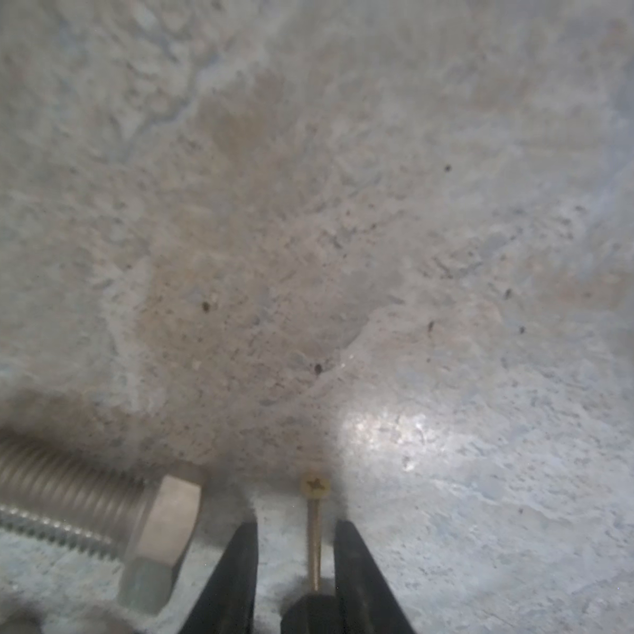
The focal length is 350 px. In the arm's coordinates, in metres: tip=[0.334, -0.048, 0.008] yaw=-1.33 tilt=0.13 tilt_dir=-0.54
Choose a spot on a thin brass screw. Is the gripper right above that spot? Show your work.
Thin brass screw: at (315, 527)
Spot straight below the gripper: (292, 534)
Gap right in the image ≈ 0.006 m
Gap up in the image ≈ 0.003 m
Image right, in the arm's axes = (cos(yaw), sin(yaw)) = (cos(-1.33), sin(-1.33)) = (0.238, -0.971)
Image up, in the arm's axes = (-sin(yaw), cos(yaw)) = (0.971, 0.238)
Move = gap right × image right + gap up × image up = 0.006 × (0.238, -0.971) + 0.003 × (0.971, 0.238) = (0.004, -0.005) m
Goal = tip + move = (0.334, -0.048) + (0.004, -0.005) = (0.338, -0.053) m
Length of the move = √(0.004² + (-0.005)²) = 0.006 m
Lined up (within 0.02 m)? 0.006 < 0.02, so yes
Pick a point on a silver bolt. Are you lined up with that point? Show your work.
Silver bolt: at (65, 505)
Spot straight below the gripper: (292, 534)
Gap right in the image ≈ -0.046 m
Gap up in the image ≈ 0.027 m
Image right, in the arm's axes = (cos(yaw), sin(yaw)) = (cos(-1.33), sin(-1.33)) = (0.238, -0.971)
Image up, in the arm's axes = (-sin(yaw), cos(yaw)) = (0.971, 0.238)
Move = gap right × image right + gap up × image up = -0.046 × (0.238, -0.971) + 0.027 × (0.971, 0.238) = (0.015, 0.051) m
Goal = tip + move = (0.334, -0.048) + (0.015, 0.051) = (0.349, 0.003) m
Length of the move = √(0.015² + 0.051²) = 0.053 m
Lined up (within 0.02 m)? 0.053 ≥ 0.02, so no
